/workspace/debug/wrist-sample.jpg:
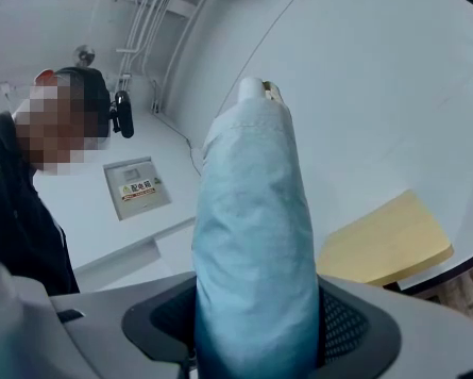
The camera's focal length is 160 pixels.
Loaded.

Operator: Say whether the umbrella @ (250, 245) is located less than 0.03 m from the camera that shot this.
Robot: nope
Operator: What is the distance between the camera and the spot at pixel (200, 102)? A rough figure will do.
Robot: 1.6 m
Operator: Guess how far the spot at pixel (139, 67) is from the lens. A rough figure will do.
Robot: 1.5 m
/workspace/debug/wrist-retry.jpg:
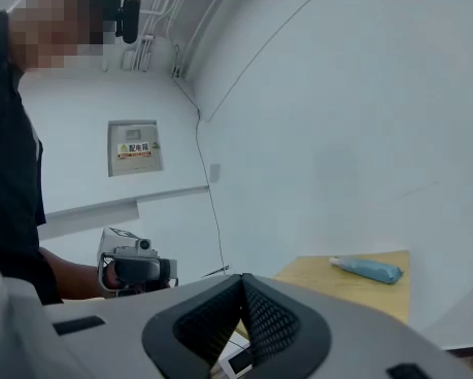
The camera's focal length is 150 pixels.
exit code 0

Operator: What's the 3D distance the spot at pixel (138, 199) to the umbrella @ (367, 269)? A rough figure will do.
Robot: 1.5 m
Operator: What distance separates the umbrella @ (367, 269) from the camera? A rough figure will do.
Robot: 0.4 m
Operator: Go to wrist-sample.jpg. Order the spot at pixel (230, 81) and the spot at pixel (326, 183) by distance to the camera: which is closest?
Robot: the spot at pixel (326, 183)
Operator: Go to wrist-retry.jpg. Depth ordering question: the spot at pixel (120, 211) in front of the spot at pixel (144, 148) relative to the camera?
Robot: yep
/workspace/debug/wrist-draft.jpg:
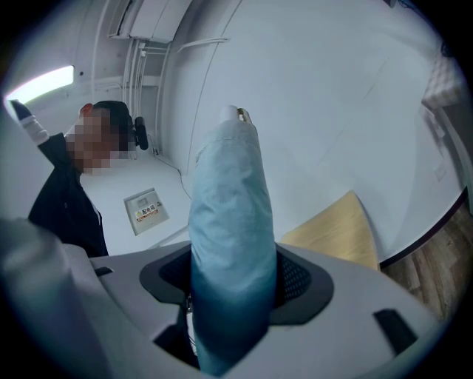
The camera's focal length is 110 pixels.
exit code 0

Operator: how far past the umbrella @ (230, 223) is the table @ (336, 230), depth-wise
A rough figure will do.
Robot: 0.3 m
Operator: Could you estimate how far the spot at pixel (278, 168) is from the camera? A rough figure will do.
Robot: 0.7 m
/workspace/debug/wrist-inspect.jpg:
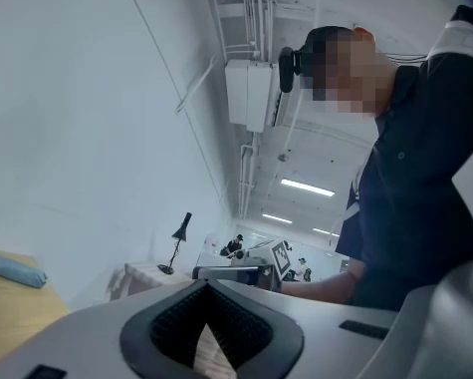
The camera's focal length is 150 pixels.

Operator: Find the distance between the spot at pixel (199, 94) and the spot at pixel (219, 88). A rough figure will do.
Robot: 0.7 m
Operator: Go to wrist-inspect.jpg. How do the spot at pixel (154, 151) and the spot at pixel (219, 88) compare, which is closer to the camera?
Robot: the spot at pixel (154, 151)
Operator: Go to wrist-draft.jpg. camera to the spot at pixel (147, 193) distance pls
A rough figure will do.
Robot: 1.4 m
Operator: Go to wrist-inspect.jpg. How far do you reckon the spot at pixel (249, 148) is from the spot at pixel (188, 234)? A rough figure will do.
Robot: 1.8 m
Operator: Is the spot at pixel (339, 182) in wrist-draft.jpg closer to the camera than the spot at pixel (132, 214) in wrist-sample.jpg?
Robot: yep
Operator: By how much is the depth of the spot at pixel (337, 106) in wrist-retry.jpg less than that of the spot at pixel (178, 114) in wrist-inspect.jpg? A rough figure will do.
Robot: 0.6 m
